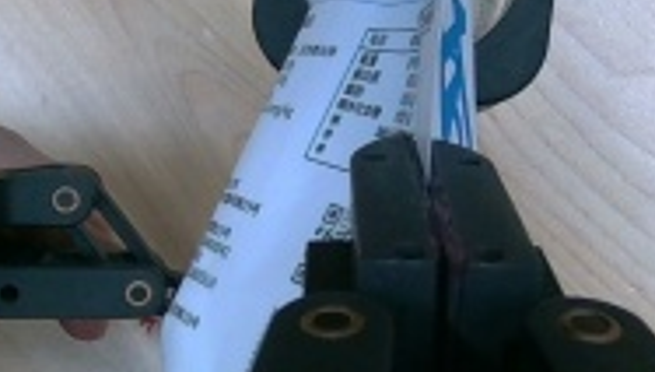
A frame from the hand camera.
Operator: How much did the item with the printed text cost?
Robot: Can't tell from the photo
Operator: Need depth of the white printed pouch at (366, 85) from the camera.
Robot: 14.3 cm
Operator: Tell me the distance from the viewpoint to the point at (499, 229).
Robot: 8.6 cm
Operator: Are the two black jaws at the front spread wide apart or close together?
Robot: Close together
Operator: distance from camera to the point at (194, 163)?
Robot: 27.0 cm
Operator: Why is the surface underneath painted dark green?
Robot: The surface isn't dark green; it is a pale, wood-grained colour.
